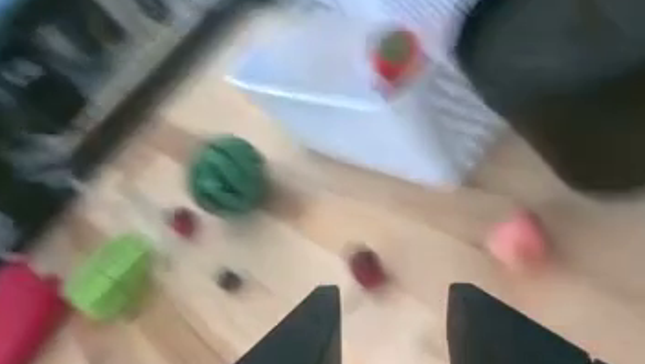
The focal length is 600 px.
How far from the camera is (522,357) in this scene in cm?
7.4

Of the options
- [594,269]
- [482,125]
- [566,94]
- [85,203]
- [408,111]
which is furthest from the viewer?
[85,203]

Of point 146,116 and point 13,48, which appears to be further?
point 146,116

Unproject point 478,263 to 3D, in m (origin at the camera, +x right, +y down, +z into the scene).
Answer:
(0.085, 0.045, 0.321)

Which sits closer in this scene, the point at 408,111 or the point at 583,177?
the point at 583,177

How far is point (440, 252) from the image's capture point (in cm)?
34.1

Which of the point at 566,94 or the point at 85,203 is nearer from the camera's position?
the point at 566,94

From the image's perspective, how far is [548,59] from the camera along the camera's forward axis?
25.7 centimetres

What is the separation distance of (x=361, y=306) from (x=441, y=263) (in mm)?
54

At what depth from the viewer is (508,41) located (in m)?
0.277

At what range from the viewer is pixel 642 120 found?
0.252 m

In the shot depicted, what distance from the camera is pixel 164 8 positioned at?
1.532m

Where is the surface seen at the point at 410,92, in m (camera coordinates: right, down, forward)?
(0.046, -0.046, 0.315)

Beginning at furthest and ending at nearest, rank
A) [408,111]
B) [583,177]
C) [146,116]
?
[146,116] > [408,111] > [583,177]

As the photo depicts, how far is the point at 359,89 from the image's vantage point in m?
0.499

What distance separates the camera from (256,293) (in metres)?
0.409

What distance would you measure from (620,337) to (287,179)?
0.926 ft

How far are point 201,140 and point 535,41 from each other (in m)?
0.408

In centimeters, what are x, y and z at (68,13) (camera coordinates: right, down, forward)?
(-44.7, -29.6, 107.6)

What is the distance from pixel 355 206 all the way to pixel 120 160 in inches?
15.15

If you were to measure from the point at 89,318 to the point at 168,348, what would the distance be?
125mm

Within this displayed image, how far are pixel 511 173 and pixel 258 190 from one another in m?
0.193

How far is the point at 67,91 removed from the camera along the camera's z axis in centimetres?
49.9
